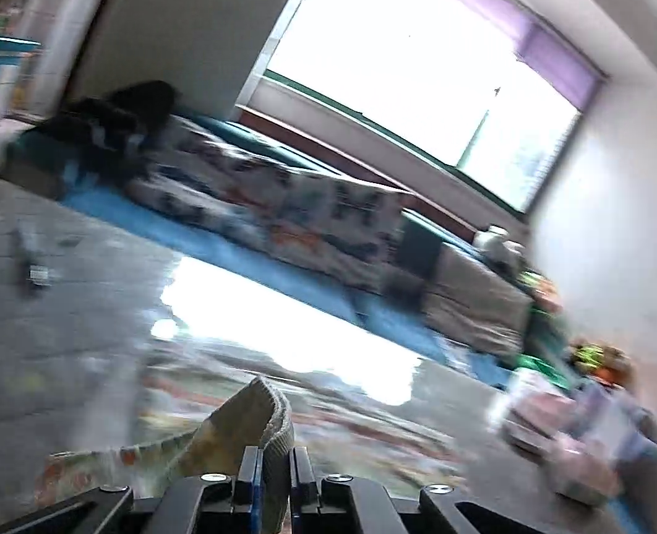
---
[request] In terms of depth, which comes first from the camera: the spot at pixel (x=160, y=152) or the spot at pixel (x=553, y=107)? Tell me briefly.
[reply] The spot at pixel (x=160, y=152).
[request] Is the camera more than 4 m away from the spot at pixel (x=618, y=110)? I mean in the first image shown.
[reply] No
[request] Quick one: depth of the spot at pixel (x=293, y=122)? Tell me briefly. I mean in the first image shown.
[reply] Maybe 2.69 m.
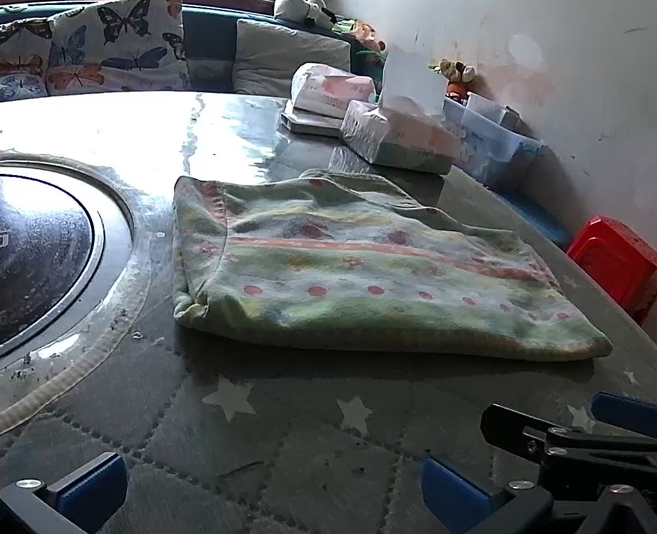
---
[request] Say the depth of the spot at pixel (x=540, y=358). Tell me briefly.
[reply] Depth: 0.29 m.
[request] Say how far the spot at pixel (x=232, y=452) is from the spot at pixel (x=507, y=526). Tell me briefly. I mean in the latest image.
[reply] Looks like 0.13 m.
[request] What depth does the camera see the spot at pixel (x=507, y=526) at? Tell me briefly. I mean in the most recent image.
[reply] Around 0.07 m.
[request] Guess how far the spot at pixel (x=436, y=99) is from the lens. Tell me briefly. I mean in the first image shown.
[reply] Roughly 2.90 m.
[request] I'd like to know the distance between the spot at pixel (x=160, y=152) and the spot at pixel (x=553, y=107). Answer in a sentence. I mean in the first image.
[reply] My estimate is 2.71 m.
